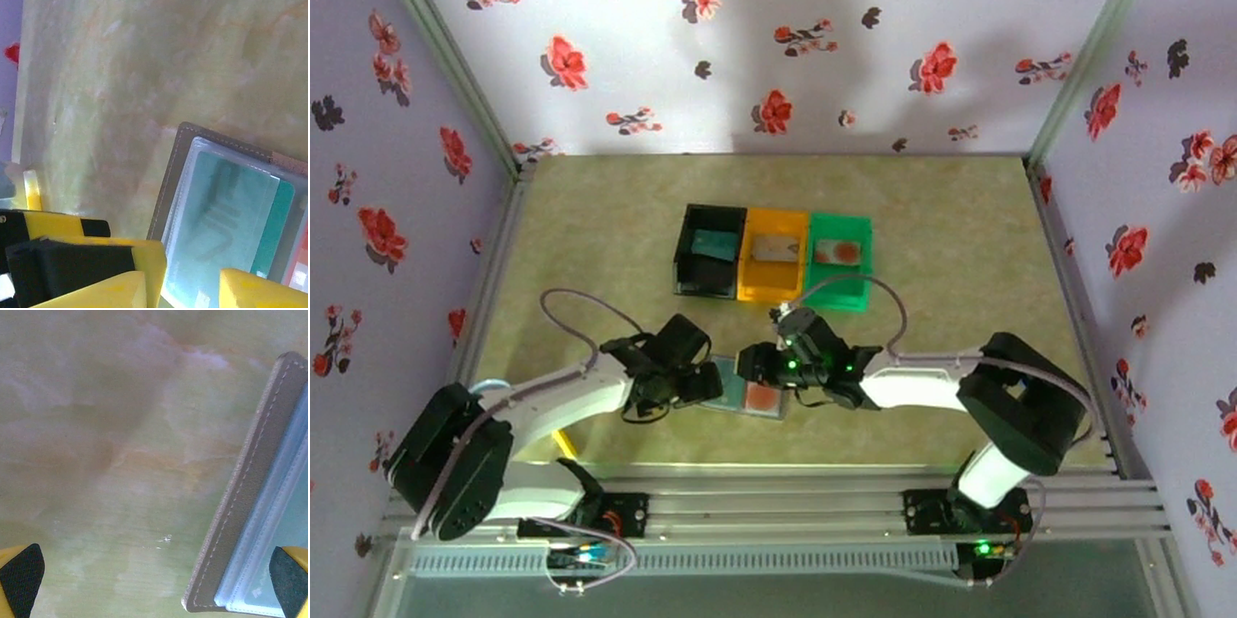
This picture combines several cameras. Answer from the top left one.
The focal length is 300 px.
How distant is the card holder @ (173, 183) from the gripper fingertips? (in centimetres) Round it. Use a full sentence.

Right now, the card holder @ (173, 183) is 11 centimetres from the gripper tips.

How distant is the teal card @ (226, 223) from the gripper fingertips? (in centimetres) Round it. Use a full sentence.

Right now, the teal card @ (226, 223) is 6 centimetres from the gripper tips.

